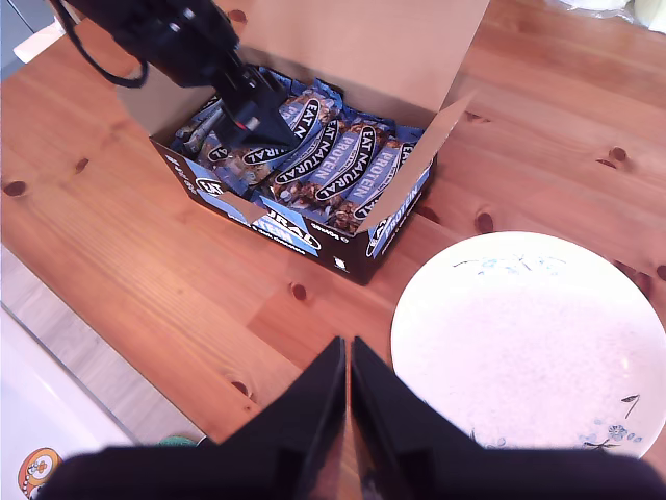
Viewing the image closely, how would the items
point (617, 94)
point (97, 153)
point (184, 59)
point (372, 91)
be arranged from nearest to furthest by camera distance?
point (184, 59), point (372, 91), point (617, 94), point (97, 153)

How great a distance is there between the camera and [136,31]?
12.08 inches

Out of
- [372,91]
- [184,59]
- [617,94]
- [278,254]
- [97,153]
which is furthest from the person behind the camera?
[97,153]

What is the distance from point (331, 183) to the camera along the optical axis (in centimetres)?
42.0

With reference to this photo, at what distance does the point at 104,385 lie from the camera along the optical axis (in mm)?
422

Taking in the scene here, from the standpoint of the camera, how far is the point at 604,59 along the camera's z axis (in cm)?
52.4

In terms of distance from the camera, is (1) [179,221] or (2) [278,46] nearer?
(2) [278,46]

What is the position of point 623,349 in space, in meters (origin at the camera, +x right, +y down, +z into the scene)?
(0.211, 0.072, 0.352)

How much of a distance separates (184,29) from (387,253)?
0.809 feet

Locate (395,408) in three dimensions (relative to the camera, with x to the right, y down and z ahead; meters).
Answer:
(0.011, 0.030, 0.090)

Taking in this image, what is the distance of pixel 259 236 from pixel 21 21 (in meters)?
0.936

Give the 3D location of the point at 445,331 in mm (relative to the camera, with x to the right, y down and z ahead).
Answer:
(87, 65, 387)

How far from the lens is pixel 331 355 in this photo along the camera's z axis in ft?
0.379

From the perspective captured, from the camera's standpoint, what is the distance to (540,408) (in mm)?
348

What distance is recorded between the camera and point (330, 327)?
0.415 m

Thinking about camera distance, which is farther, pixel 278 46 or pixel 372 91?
pixel 278 46

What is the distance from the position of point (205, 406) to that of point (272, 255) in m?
0.150

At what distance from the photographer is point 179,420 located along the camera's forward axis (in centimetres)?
39.6

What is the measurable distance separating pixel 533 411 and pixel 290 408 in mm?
311

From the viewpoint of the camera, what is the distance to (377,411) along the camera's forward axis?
89 mm

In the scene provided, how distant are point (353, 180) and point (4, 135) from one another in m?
0.508

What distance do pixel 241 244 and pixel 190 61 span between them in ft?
0.629

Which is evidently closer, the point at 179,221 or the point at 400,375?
the point at 400,375
